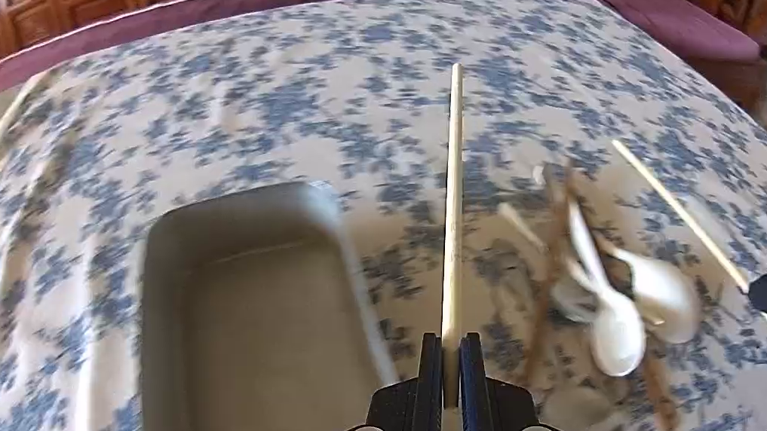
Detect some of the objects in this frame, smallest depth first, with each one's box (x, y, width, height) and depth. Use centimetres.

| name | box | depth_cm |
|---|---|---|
| white plastic spoon | [568, 199, 78, 178] | 25.5 |
| white plastic spoon | [598, 237, 103, 107] | 27.7 |

